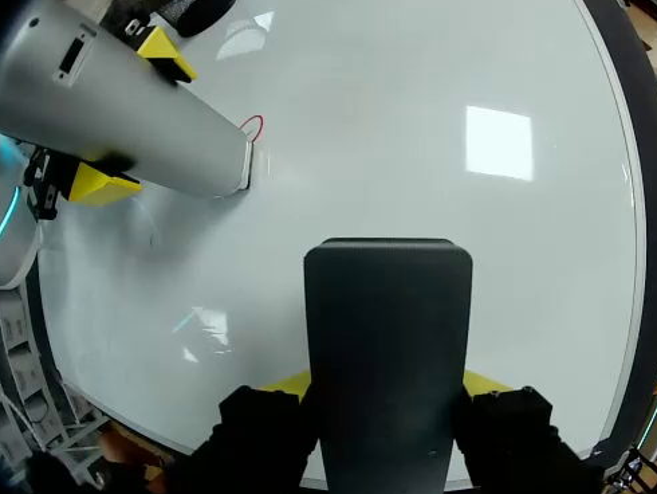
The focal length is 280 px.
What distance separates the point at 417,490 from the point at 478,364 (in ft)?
0.391

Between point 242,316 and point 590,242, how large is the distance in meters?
0.278

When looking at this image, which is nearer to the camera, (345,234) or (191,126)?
(191,126)

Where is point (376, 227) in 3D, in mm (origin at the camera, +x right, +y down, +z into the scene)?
(31, -13, 184)

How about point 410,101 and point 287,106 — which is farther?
point 287,106

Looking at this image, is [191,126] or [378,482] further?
[191,126]

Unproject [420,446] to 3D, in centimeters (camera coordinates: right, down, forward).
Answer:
(2.9, 7.0, 7.7)

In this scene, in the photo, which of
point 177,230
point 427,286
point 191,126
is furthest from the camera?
point 177,230

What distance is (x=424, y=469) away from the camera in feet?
0.251

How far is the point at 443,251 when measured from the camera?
74mm

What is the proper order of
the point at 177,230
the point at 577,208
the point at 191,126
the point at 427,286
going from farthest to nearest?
the point at 177,230 → the point at 577,208 → the point at 191,126 → the point at 427,286

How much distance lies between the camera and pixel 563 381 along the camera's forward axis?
150 mm

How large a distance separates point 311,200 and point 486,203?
0.119 m

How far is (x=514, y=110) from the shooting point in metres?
0.159

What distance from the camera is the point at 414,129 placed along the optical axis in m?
0.177

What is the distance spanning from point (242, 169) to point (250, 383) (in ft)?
0.545

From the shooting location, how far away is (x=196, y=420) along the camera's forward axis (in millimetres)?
230

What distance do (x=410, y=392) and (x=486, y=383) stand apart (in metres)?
0.030

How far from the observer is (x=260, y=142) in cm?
20.3

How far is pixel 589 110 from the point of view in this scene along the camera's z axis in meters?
0.140

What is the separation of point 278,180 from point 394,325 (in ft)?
0.498

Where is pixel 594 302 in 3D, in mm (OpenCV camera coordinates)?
(205, 41, 144)

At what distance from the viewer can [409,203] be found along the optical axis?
17.9cm
